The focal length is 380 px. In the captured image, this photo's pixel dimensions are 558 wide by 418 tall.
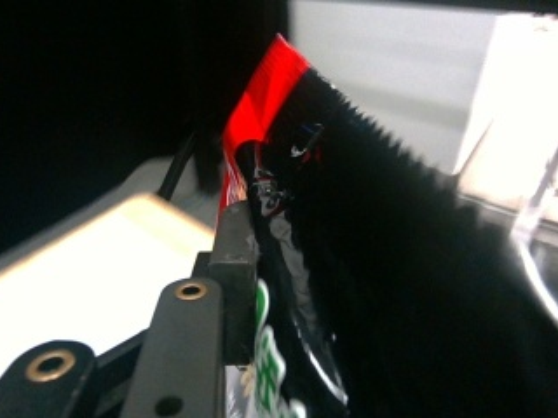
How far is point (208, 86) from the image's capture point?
1227mm

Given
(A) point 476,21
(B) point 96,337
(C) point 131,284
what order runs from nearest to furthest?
1. (B) point 96,337
2. (C) point 131,284
3. (A) point 476,21

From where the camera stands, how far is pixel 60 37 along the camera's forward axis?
74.0cm

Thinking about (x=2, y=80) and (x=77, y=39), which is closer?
(x=2, y=80)

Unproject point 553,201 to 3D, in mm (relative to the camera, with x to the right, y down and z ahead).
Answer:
(1017, -29, 1447)

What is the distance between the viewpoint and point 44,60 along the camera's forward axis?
72.3 centimetres

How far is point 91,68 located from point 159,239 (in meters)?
0.622

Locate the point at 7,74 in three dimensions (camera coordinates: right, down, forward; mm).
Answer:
(-497, -248, 666)

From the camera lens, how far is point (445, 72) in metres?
1.299

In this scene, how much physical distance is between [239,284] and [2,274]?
41.1cm

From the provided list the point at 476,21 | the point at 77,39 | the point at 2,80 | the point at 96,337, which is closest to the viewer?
the point at 96,337

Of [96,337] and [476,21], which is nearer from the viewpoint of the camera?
[96,337]

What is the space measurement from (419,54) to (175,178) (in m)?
0.933

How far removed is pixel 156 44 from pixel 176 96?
185 millimetres

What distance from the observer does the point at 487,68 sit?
126.7 centimetres

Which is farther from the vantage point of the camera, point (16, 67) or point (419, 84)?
point (419, 84)

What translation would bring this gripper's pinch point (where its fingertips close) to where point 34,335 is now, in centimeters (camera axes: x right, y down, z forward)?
(-22.0, 10.6, 21.1)

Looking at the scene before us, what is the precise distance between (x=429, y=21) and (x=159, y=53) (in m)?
0.860

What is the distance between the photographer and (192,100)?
1.226 meters

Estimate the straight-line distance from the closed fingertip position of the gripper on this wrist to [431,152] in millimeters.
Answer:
1502

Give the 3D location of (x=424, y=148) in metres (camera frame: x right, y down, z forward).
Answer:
(0.558, -0.232, 1.483)

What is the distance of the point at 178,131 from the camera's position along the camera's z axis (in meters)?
1.249

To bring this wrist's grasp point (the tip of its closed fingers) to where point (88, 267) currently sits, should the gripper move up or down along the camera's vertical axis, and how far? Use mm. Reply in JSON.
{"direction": "down", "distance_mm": 54}

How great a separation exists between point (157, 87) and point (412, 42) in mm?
856

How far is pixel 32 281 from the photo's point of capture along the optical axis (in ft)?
1.212

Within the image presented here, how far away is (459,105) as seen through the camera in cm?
133.6

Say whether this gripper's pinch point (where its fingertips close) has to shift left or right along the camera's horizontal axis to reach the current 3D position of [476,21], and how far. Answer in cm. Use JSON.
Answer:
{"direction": "right", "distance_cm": 60.1}
